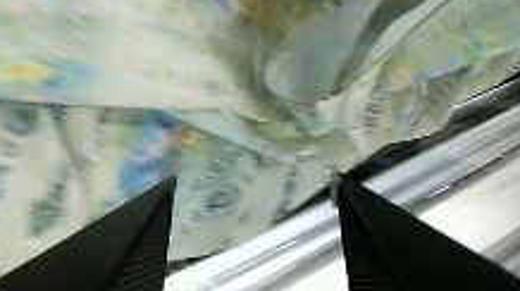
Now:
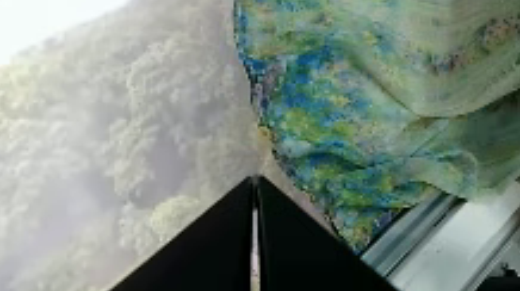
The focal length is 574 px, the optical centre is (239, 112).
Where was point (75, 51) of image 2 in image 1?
out of view
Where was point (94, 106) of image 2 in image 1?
out of view
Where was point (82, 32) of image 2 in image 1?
out of view
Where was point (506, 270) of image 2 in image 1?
out of view
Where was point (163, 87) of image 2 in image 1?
out of view
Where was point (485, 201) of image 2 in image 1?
out of view
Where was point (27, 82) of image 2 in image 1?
out of view
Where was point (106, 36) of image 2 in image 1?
out of view
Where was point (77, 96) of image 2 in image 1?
out of view
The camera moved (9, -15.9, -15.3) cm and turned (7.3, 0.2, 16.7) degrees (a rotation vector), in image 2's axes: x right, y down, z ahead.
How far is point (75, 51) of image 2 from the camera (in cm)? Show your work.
In image 1: out of view, so can't triangulate
Depth by eye ≈ 56.7 cm
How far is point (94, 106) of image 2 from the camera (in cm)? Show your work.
In image 1: out of view, so can't triangulate
Depth by eye ≈ 56.0 cm
